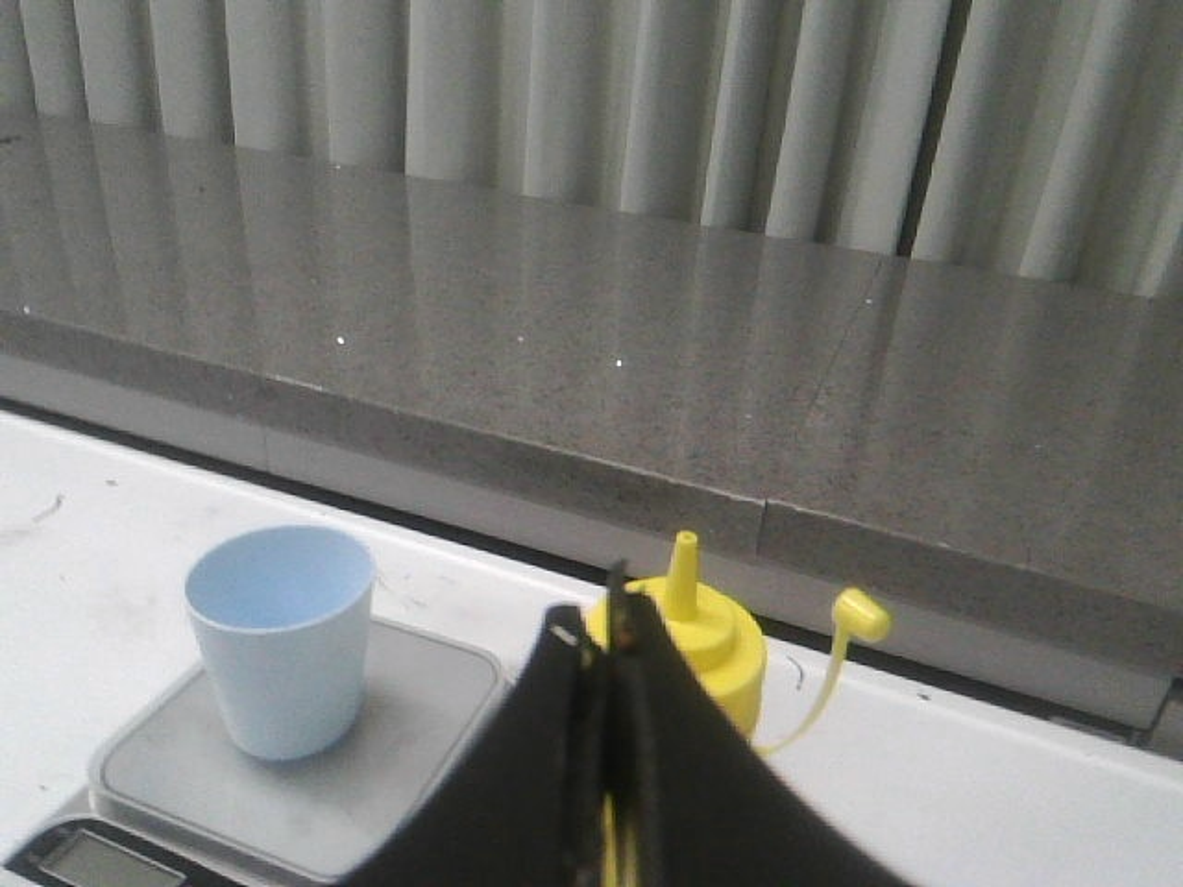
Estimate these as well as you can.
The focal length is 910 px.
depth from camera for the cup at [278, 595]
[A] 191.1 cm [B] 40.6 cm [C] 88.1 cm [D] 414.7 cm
B
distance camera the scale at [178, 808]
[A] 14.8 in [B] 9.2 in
A
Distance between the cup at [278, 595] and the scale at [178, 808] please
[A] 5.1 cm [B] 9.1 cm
B
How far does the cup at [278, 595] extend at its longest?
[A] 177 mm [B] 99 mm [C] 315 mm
B
